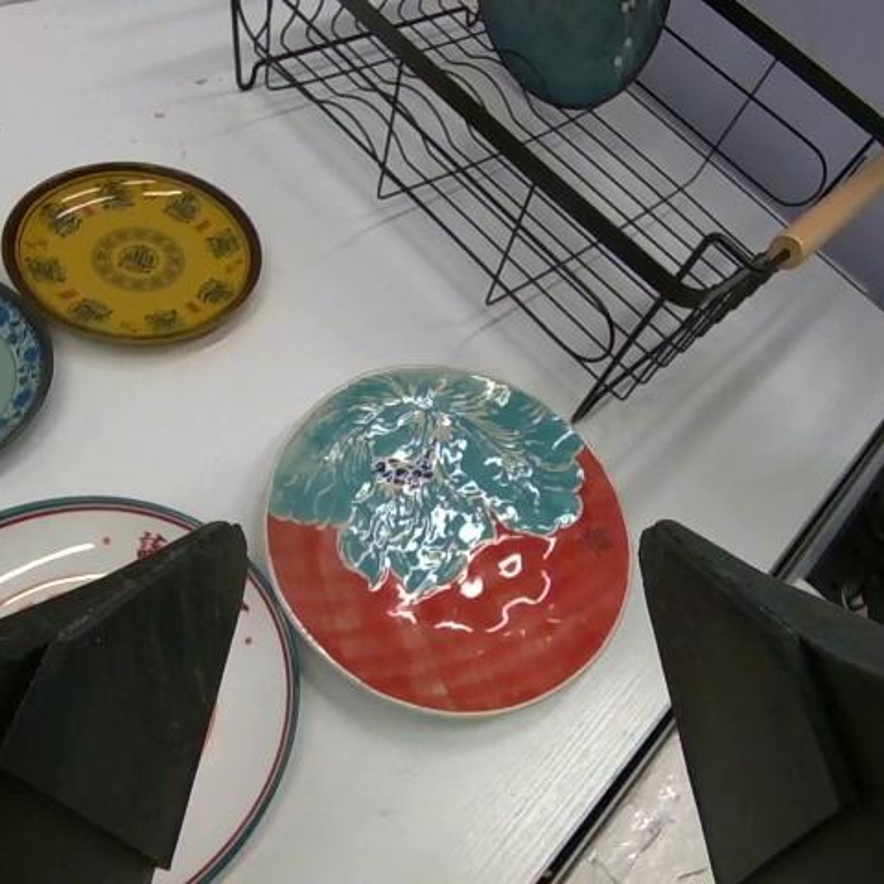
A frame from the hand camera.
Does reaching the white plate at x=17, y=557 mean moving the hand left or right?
Pretty sure it's left.
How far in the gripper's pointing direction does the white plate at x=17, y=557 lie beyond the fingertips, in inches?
Roughly 3.8 in.
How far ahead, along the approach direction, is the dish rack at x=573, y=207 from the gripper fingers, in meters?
It's 0.270 m.
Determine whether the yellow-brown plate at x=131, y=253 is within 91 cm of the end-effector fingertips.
Yep.
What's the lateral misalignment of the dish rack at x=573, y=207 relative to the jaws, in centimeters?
For the dish rack at x=573, y=207: 6.3 cm right.
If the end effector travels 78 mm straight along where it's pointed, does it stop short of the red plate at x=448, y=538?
Yep.
